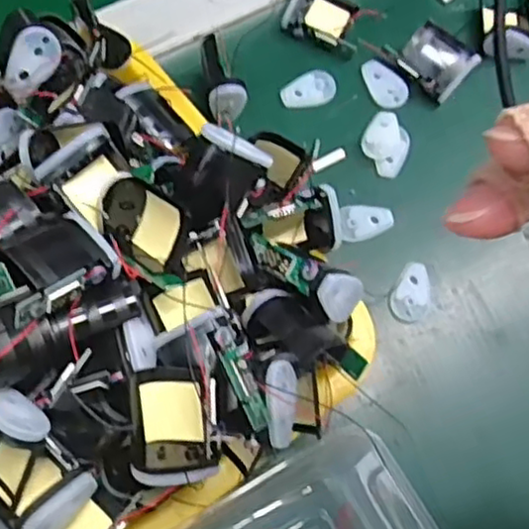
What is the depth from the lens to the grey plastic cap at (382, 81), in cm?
43.4
